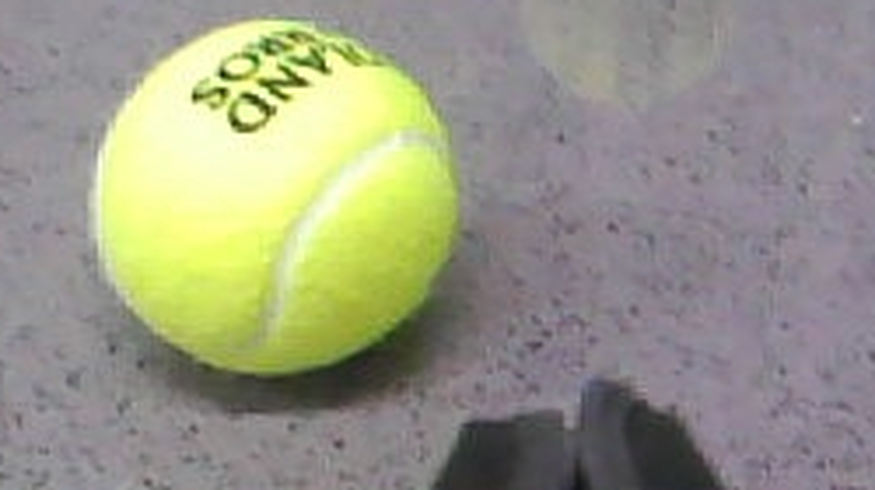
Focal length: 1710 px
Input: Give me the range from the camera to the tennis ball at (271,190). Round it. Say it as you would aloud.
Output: thirty centimetres
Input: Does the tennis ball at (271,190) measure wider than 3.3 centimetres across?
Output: yes
